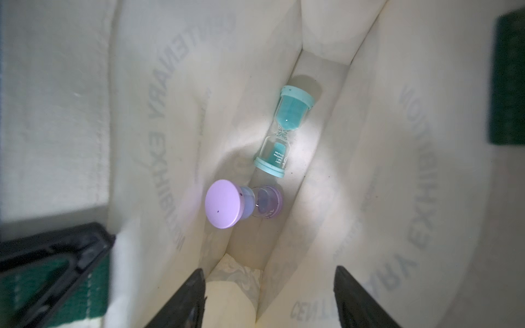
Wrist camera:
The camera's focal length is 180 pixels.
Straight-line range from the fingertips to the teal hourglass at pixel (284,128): 7.1 in.
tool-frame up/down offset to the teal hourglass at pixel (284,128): Up: 0.9 in.
